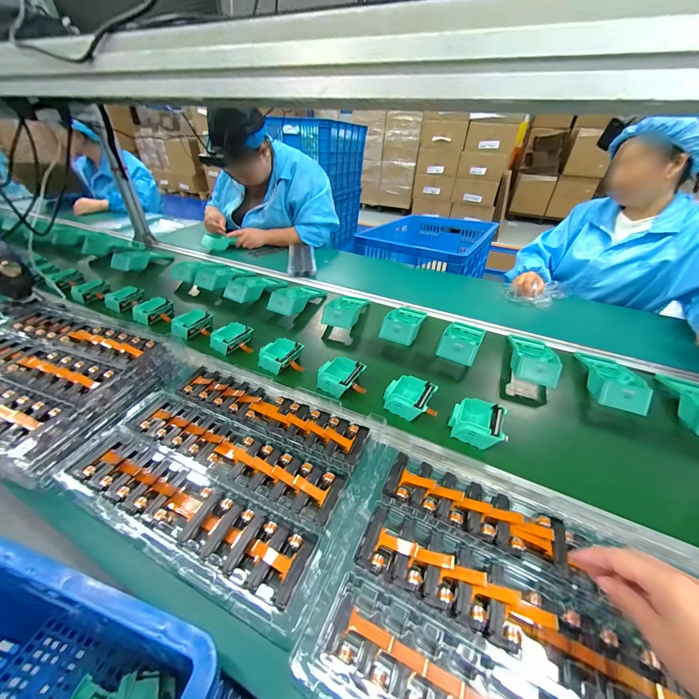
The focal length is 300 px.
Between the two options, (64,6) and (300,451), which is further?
(64,6)

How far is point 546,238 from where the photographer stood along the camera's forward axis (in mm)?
1114

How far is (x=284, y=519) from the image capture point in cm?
35.9

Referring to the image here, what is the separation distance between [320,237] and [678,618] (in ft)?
4.139

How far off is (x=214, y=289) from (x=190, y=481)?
65.2 cm

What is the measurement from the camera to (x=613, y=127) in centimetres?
89.6

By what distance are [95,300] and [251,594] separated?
91.0 centimetres

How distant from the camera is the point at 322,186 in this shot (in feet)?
4.046

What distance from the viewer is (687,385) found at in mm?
632

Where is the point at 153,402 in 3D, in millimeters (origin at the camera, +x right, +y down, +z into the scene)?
(-329, 90, 502)

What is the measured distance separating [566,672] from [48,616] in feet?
2.716

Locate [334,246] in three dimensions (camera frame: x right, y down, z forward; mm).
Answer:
(-114, -810, 2350)

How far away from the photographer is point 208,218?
1.128m

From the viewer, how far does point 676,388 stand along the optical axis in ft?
2.067

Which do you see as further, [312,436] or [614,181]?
[614,181]

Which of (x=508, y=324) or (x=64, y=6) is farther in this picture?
(x=508, y=324)

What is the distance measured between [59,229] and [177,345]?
114.0 centimetres

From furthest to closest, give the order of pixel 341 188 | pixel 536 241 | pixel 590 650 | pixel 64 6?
1. pixel 341 188
2. pixel 536 241
3. pixel 64 6
4. pixel 590 650

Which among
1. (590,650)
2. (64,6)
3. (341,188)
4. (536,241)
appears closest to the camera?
(590,650)

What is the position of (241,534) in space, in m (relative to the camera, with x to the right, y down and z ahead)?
(-0.125, 0.215, 0.346)

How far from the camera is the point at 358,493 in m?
0.382

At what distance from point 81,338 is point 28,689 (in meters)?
0.610

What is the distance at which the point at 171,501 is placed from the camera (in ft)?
1.230
